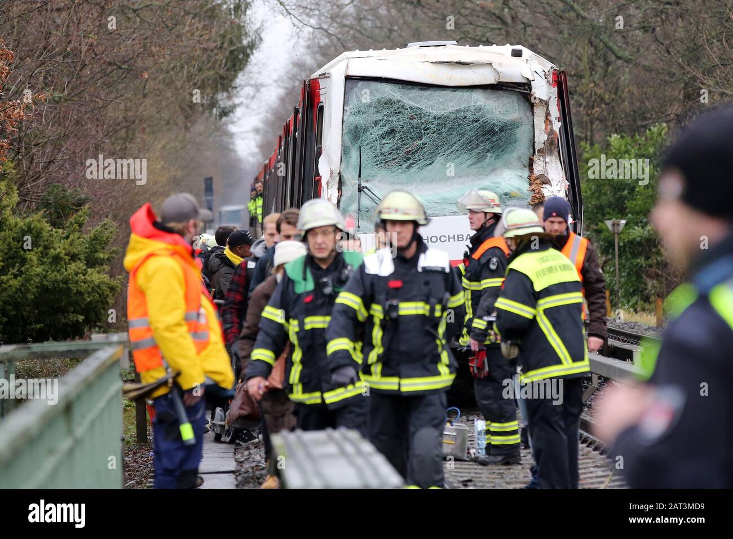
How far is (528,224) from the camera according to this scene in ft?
20.2

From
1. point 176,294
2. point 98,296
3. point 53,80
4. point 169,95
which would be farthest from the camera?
point 169,95

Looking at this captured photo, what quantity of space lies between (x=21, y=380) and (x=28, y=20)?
1120 cm

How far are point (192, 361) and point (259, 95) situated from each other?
113ft

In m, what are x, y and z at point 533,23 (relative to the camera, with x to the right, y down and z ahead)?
(4.70, -6.90, 27.97)

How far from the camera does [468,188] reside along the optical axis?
32.7 feet

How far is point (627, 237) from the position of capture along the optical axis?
68.5ft

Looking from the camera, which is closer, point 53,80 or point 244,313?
point 244,313

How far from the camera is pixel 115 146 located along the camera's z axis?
2356 centimetres

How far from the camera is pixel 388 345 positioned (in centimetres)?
564

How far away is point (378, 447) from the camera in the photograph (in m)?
5.75

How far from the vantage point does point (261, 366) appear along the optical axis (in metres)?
5.79

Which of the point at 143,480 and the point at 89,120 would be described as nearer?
the point at 143,480

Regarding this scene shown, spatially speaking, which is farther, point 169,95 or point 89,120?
point 169,95

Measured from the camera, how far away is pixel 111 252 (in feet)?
49.6

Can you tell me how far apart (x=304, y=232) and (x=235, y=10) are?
25.5 meters

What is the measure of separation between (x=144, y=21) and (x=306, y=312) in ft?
55.7

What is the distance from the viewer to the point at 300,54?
33969 mm

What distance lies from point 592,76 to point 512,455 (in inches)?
771

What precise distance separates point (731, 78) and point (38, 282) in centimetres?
1172

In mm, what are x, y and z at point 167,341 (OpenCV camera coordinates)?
(-1047, 379, 5238)

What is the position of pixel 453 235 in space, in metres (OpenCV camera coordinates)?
(0.82, -0.32, 9.39)

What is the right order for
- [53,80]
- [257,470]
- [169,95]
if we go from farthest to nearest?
[169,95]
[53,80]
[257,470]
